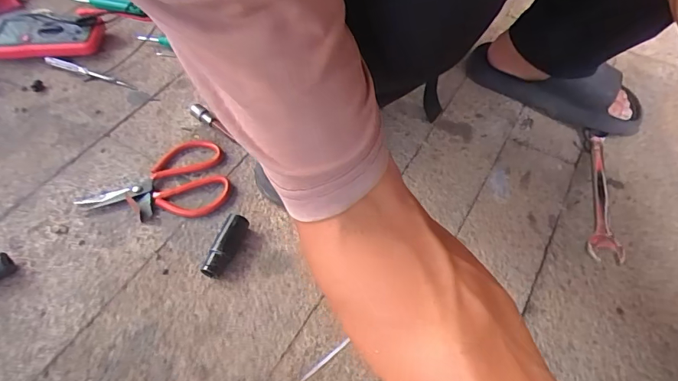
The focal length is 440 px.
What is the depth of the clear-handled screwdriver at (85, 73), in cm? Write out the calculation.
Edges: (43, 59), (136, 88)
Physical size across the line of sight ≈ 15.8 cm
Size in the image = √((136 - 43)² + (88 - 59)²) = 97 px
Depth = focal length × physical size / size in the image = 440 × 15.8 / 97 = 71.7 cm
